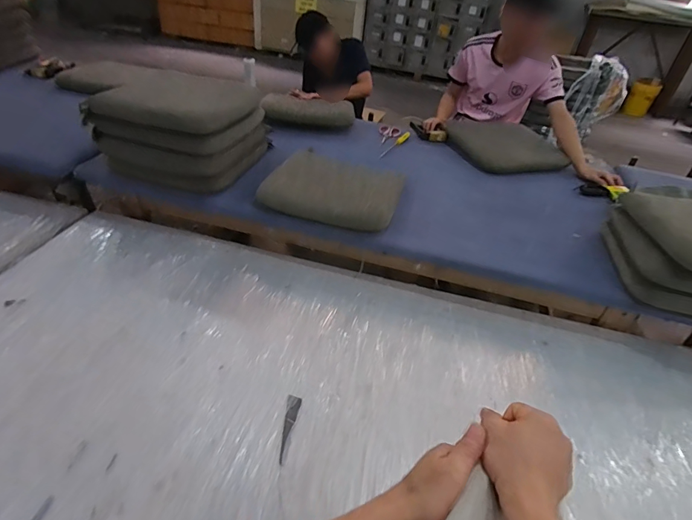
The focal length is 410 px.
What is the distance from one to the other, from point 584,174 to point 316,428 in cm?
153.9

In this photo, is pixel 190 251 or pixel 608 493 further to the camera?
pixel 190 251

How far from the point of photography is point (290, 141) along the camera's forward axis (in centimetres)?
170.8

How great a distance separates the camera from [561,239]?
137.1 centimetres

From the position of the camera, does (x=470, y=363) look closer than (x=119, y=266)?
Yes

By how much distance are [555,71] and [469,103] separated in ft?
1.329

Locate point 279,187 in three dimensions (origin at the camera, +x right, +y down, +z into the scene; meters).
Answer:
(-0.215, -0.233, 1.331)

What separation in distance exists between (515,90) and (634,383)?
142.9 cm

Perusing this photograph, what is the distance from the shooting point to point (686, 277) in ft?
3.456

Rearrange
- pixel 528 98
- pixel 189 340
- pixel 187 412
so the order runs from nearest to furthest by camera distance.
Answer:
pixel 187 412 < pixel 189 340 < pixel 528 98

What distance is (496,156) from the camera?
5.870 ft

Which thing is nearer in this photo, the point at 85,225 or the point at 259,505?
the point at 259,505

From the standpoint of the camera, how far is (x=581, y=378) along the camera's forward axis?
1086mm

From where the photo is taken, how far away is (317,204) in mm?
1305

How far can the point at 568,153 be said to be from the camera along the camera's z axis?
1.790 m

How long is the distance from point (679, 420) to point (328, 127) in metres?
1.586

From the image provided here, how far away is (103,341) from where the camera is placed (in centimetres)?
104.4

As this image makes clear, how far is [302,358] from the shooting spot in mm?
1058

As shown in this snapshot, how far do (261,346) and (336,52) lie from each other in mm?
1947

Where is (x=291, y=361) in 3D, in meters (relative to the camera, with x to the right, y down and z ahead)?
(-0.139, 0.258, 1.048)

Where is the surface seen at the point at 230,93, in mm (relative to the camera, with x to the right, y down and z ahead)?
(-388, -561, 1394)

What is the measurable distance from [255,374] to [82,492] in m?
0.392

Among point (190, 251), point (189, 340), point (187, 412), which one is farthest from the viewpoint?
point (190, 251)
